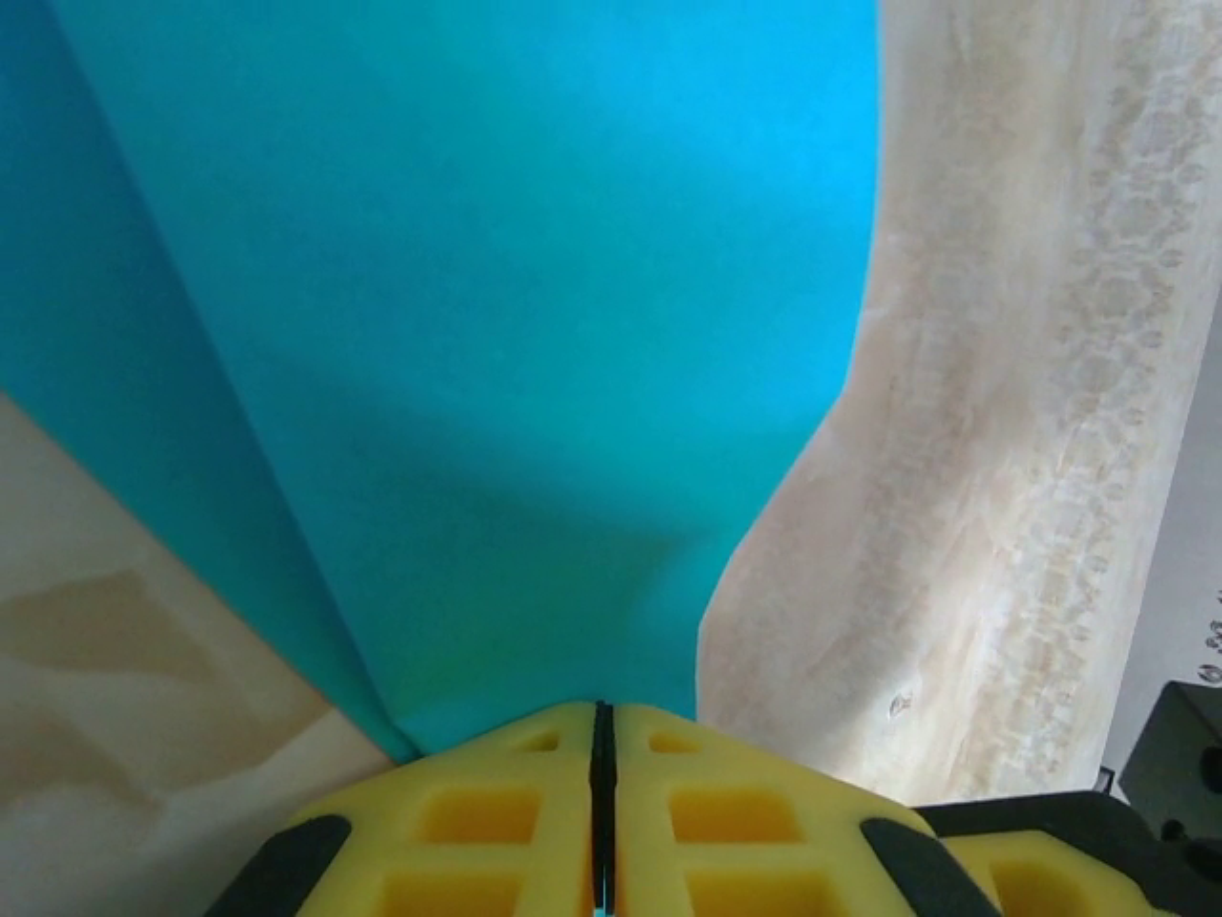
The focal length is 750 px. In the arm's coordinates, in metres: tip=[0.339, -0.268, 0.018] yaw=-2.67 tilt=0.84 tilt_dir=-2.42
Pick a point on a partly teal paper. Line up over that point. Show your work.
Partly teal paper: pixel (520, 258)
Spot straight below the gripper: (584, 727)
Gap right in the picture: about -0.011 m
Gap up in the picture: about 0.057 m
Picture right, in the arm's axes = (cos(yaw), sin(yaw)) = (cos(-2.67), sin(-2.67)) = (-0.891, -0.454)
Picture up, in the arm's axes = (-sin(yaw), cos(yaw)) = (0.454, -0.891)
Move = gap right * picture right + gap up * picture up = -0.011 * (-0.891, -0.454) + 0.057 * (0.454, -0.891) = (0.036, -0.046) m
Target = tip + move = (0.339, -0.268) + (0.036, -0.046) = (0.375, -0.314) m
Distance to move = sqrt(0.036^2 + (-0.046)^2) = 0.058 m
Already lined up (within 0.02 m)? 0.058 >= 0.02, so no
